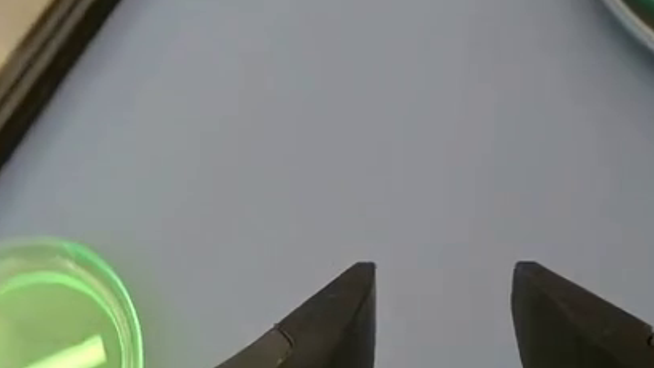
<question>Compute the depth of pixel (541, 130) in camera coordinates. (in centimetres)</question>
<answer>27.6 centimetres</answer>
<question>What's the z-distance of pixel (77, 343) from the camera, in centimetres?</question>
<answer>29.0 centimetres</answer>
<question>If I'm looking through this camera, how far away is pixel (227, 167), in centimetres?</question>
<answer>31.4 centimetres</answer>
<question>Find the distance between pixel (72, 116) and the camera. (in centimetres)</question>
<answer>35.6 centimetres</answer>
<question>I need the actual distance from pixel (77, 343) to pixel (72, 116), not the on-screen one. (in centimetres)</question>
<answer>14.7 centimetres</answer>
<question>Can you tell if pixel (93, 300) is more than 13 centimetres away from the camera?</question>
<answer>yes</answer>
